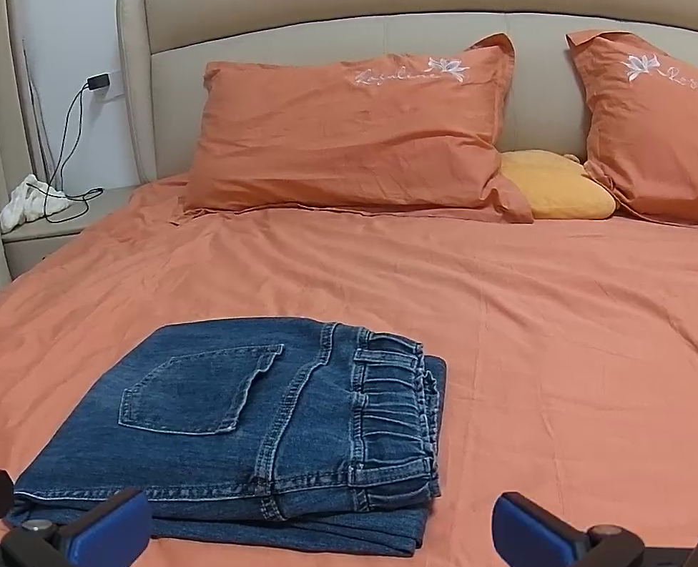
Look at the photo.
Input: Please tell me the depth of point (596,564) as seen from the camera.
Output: Roughly 2.8 inches from the viewpoint.
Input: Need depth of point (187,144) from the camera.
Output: Roughly 53.2 inches.
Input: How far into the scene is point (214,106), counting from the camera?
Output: Approximately 45.1 inches.
